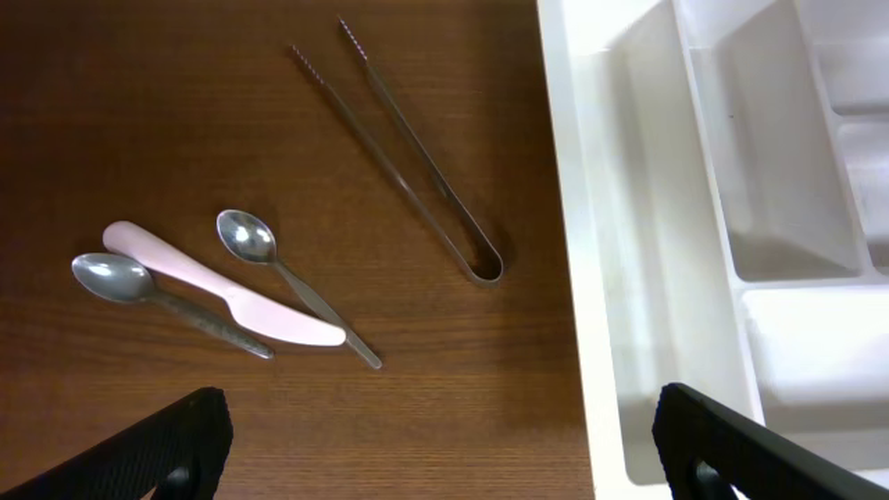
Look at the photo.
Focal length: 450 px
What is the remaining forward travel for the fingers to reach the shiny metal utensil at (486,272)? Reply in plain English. Looks like 19.2 centimetres.
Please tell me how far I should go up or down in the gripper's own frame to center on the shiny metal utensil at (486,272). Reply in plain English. For the arm to point straight at the shiny metal utensil at (486,272), its up/down shift in the end effector's frame is 7.2 centimetres down.
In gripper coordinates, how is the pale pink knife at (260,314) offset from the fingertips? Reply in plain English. The TCP reaches the pale pink knife at (260,314) after a tool-frame translation of 11.8 centimetres left, 9.0 centimetres down and 16.9 centimetres forward.
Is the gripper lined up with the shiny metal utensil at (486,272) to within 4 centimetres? No.
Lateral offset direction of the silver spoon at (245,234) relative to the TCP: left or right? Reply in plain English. Left.
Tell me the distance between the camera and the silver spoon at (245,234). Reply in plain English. The camera is 28.2 centimetres from the silver spoon at (245,234).
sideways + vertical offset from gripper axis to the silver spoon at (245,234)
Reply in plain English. To line the gripper up with the silver spoon at (245,234) in its own frame, it should move 12.6 centimetres left and 4.2 centimetres down.
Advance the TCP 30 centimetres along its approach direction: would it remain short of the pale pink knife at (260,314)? No.
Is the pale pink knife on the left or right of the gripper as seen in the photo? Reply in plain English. Looks like left.
